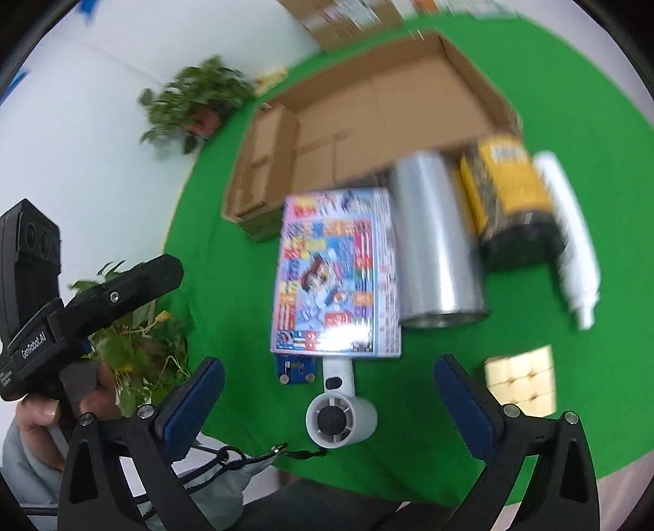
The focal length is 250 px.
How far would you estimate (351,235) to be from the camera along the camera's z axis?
0.280 meters

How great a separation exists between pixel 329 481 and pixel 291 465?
6.2 cm

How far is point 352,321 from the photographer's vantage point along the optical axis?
0.257 metres

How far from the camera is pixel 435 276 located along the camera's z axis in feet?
0.680

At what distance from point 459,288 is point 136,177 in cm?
108.9

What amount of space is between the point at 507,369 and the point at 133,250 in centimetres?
105.2

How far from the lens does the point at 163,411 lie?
0.203 ft

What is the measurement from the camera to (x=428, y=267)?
8.39 inches

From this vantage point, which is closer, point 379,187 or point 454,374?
point 454,374

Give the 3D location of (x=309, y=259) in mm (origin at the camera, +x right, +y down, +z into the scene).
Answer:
(-19, -26, 286)

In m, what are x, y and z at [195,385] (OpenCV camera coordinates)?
(-0.047, 0.037, 0.078)

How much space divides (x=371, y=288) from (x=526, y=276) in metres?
0.168

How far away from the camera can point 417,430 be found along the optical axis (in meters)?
0.214

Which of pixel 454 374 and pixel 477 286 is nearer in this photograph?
pixel 454 374

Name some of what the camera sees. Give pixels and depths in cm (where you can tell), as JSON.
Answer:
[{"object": "silver can", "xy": [437, 245], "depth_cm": 21.3}, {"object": "pale cube puzzle", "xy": [522, 379], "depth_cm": 15.1}, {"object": "yellow-labelled jar", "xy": [510, 196], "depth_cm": 17.4}, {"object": "white bottle", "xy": [571, 237]}]

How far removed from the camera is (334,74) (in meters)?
0.376

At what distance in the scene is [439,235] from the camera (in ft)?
0.702

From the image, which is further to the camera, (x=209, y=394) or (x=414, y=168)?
(x=414, y=168)
